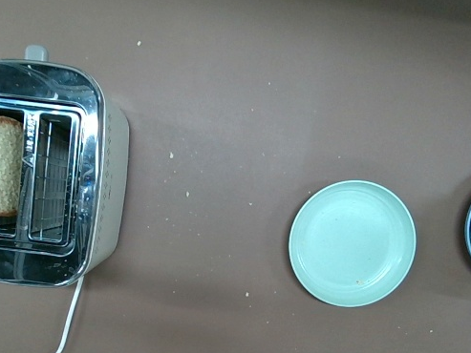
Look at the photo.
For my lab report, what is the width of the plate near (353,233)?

Approximately 19.6 centimeters.

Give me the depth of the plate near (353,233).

Approximately 58.6 centimeters.

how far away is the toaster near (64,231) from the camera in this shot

Approximately 41.1 centimeters.

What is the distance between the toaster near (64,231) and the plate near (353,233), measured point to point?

Approximately 43.4 centimeters.

